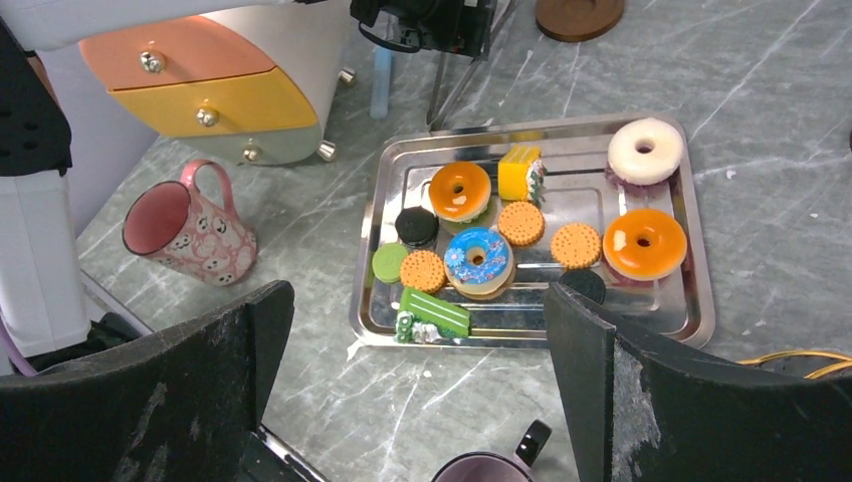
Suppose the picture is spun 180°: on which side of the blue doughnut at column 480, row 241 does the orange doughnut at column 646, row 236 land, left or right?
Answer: left
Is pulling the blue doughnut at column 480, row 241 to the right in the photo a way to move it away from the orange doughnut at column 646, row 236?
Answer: no
